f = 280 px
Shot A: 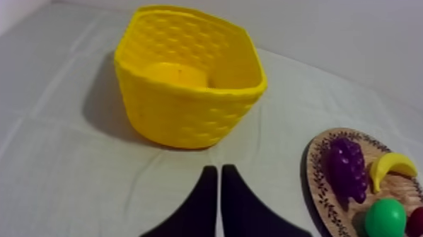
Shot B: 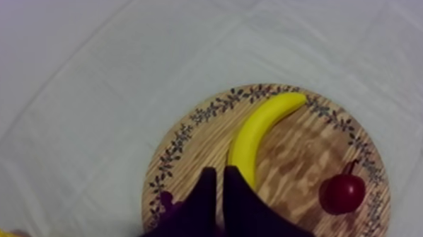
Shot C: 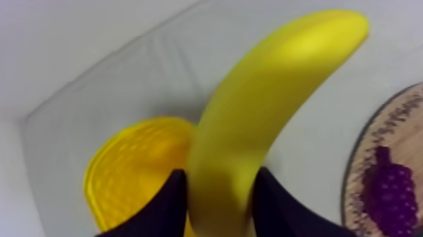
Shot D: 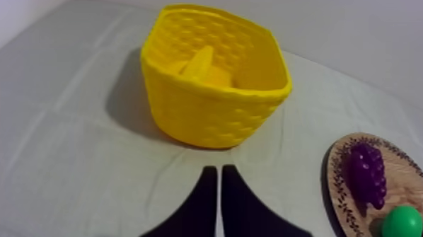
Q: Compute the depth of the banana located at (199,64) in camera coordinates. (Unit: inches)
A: The depth is 19.8 inches.
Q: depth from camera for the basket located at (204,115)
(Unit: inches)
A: Approximately 12.2 inches.
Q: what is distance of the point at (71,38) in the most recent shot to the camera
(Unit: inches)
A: The camera is 19.9 inches from the point at (71,38) in the most recent shot.
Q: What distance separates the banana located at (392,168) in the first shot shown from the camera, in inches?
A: Approximately 17.6 inches.
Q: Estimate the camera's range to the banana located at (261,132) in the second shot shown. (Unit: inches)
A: 13.3 inches or so.
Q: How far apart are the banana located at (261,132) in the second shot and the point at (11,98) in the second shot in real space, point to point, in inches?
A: They're about 20.0 inches apart.
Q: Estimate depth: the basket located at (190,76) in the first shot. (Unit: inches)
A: Approximately 19.8 inches.
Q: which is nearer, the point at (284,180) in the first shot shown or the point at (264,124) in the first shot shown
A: That's the point at (284,180) in the first shot shown.
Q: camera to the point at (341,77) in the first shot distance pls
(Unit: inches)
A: It's roughly 29.9 inches from the lens.
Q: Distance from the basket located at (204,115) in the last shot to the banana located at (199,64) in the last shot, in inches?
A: roughly 8.5 inches
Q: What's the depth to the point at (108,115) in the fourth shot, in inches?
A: 14.6 inches, roughly.
